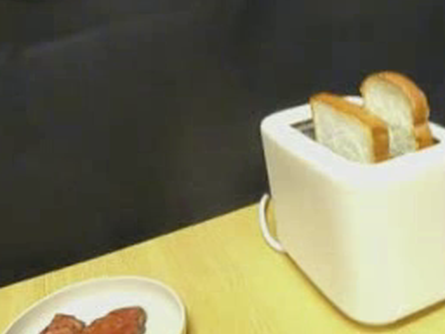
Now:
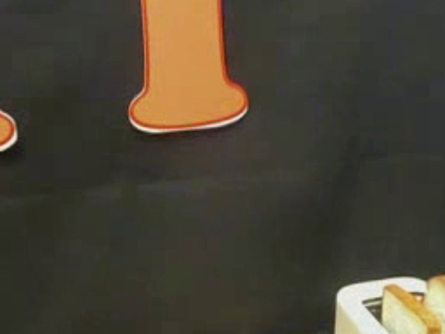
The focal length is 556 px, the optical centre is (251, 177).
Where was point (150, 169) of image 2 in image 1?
[31, 33]
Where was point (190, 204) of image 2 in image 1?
[79, 68]
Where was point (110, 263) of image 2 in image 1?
[4, 152]
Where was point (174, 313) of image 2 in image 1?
[88, 200]
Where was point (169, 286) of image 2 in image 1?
[75, 168]
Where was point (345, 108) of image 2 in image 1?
out of view
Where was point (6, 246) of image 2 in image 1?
out of view
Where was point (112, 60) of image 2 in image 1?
out of view
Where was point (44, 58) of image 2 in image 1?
out of view
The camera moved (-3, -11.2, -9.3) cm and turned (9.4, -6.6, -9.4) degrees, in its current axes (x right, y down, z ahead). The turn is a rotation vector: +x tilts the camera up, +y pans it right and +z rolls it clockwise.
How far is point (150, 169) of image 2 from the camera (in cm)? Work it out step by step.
Match in image 1: (31, 33)
Lens distortion: too large to triangulate
Depth by eye ~ 76.2 cm
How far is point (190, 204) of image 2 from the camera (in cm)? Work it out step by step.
Match in image 1: (79, 68)
Lens distortion: too large to triangulate
Depth by eye ~ 78.6 cm
